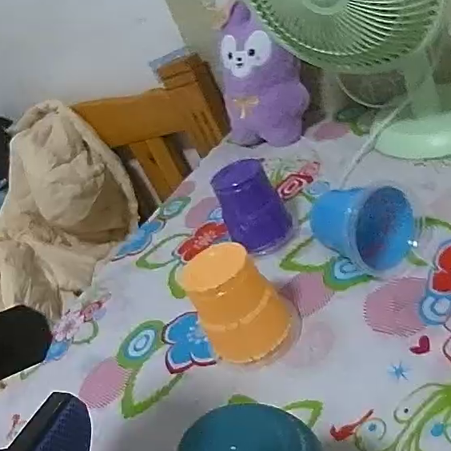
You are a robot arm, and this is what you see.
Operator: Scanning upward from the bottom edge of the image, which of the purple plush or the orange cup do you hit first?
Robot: the orange cup
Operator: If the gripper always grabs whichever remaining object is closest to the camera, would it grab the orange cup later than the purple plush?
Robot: no
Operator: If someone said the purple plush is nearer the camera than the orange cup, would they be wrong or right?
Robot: wrong
